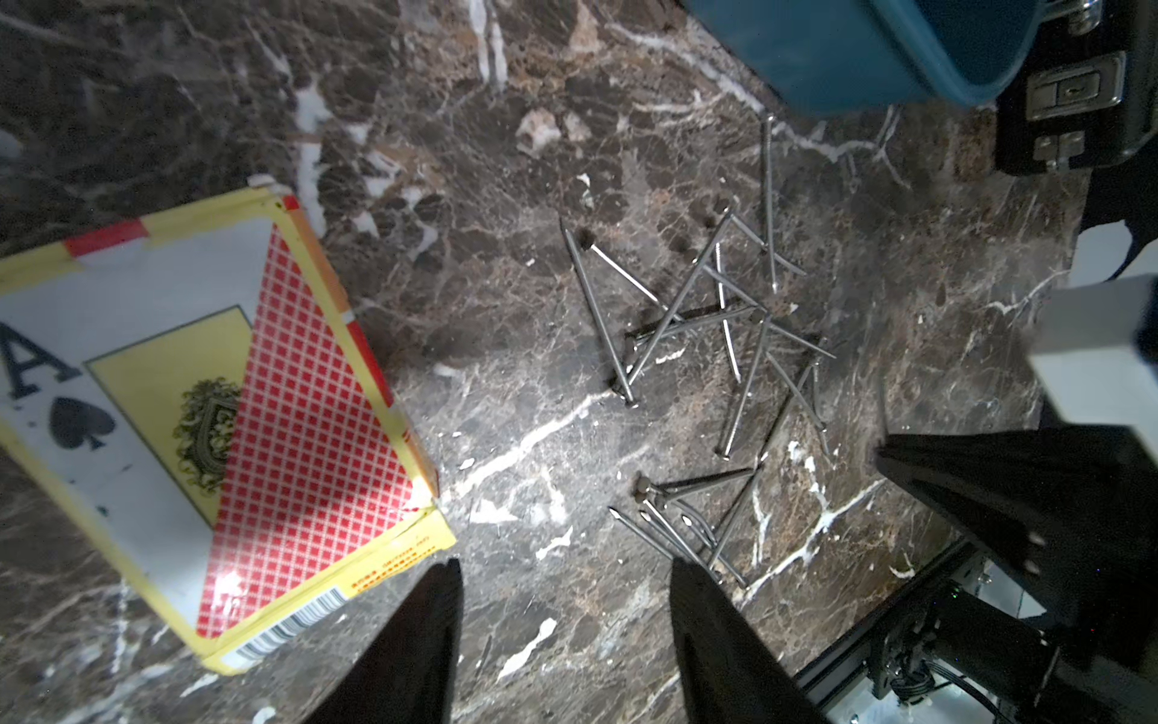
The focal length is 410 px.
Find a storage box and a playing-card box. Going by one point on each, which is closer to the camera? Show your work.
Storage box: at (865, 57), depth ~ 13.8 cm
Playing-card box: at (206, 406), depth ~ 9.4 cm
Comparison: 9.4 < 13.8
Closer to the camera: playing-card box
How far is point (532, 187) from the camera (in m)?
0.141
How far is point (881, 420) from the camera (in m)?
0.290
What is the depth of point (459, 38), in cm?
12.2
